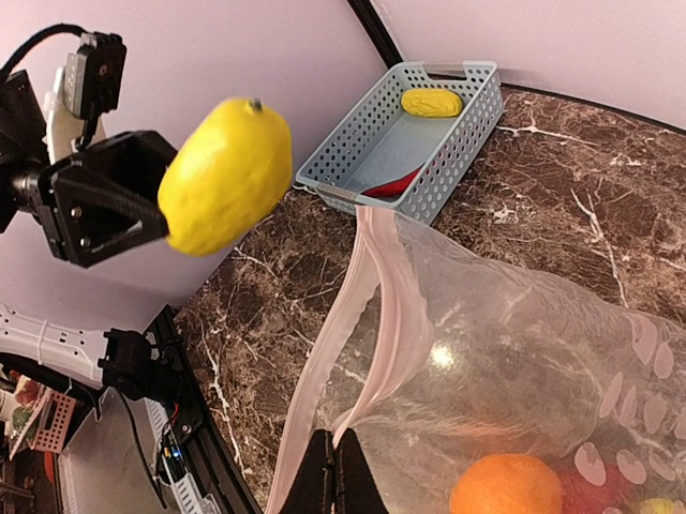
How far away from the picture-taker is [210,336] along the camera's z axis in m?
0.574

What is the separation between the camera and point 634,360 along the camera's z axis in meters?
0.236

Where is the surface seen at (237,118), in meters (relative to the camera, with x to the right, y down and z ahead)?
(-0.045, -0.065, 0.159)

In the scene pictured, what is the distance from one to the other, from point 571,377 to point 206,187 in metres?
0.319

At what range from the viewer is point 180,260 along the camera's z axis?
0.688 m

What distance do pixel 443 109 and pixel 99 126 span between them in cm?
49.6

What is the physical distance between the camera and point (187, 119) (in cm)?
57.8

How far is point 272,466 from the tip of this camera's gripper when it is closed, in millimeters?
359

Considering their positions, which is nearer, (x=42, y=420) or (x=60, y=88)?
(x=60, y=88)

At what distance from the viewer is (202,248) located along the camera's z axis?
8.11 inches

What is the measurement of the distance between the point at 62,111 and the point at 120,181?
2.74 inches

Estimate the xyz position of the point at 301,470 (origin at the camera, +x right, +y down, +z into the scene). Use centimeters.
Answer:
(-0.7, 4.7, 7.1)

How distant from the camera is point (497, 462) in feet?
0.656

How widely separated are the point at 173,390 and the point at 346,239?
35.5cm

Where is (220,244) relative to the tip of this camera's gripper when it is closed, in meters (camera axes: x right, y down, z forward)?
(-0.066, -0.060, 0.114)

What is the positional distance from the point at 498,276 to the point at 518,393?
126mm

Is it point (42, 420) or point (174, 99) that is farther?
point (42, 420)

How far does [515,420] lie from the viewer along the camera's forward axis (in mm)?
273

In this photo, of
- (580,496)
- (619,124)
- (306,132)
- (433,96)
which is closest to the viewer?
(580,496)

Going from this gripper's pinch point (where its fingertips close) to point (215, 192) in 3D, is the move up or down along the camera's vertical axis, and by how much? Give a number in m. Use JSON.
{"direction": "up", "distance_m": 0.085}

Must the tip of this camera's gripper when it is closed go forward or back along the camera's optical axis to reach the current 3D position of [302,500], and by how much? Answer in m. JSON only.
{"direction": "back", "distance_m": 0.032}

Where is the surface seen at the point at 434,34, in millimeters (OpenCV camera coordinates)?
(193, -424, 593)

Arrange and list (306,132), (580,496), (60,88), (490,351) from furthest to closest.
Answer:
1. (306,132)
2. (490,351)
3. (580,496)
4. (60,88)

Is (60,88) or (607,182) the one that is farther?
(607,182)

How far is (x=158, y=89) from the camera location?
0.528 m

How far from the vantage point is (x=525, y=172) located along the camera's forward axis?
425 mm

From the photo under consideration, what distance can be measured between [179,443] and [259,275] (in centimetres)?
30.0
